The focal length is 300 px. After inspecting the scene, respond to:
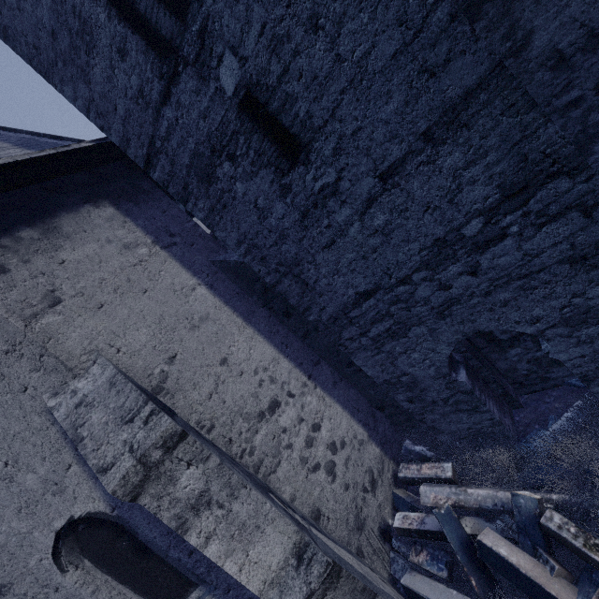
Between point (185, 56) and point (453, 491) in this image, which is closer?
point (185, 56)

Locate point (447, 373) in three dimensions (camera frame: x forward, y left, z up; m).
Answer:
(4.20, -2.08, -1.04)

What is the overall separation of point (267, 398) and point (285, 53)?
415 cm

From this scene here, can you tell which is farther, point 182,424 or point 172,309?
point 172,309

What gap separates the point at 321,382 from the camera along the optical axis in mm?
5262

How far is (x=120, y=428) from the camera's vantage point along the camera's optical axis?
2.76 metres

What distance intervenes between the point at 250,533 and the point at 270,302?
325 centimetres

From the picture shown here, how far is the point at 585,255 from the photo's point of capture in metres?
2.80

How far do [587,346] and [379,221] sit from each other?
2643 mm

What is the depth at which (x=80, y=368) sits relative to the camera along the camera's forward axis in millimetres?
3305

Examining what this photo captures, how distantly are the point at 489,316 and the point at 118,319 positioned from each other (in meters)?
4.51

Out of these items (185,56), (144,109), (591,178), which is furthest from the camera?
(144,109)

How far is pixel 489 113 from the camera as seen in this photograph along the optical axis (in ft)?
8.18

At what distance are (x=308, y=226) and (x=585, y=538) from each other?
4090mm

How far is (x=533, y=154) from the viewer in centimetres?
254

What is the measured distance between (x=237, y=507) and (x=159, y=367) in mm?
1908

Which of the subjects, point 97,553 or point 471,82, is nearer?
point 471,82

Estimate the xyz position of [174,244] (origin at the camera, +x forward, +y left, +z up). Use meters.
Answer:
(4.84, 2.02, 0.88)

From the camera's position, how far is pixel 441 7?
225 centimetres

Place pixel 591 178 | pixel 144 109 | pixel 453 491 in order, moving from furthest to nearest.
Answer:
pixel 453 491
pixel 144 109
pixel 591 178

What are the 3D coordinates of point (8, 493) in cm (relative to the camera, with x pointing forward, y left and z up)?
(339, 329, -220)

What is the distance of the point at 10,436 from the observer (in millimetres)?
3309

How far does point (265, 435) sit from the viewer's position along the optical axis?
418cm
